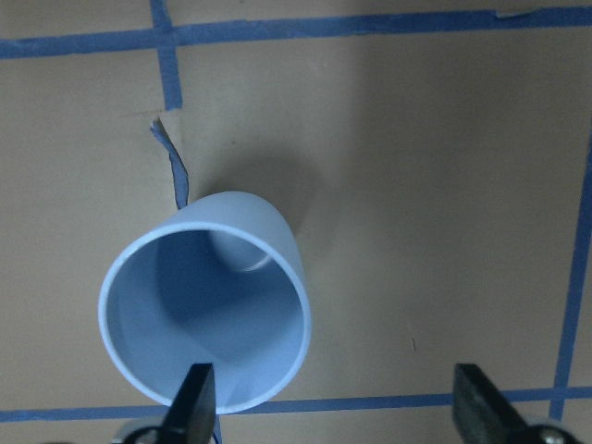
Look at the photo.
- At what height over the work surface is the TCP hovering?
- 11.1 cm.
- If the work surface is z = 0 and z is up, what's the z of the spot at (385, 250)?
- 0.0 cm.
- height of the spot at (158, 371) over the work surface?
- 9.5 cm.
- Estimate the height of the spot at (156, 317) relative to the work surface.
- 7.0 cm.
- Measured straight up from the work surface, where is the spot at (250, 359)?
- 7.8 cm.
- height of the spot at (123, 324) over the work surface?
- 9.4 cm.
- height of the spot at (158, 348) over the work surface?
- 8.3 cm.
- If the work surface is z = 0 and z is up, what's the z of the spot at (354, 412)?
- 0.0 cm.
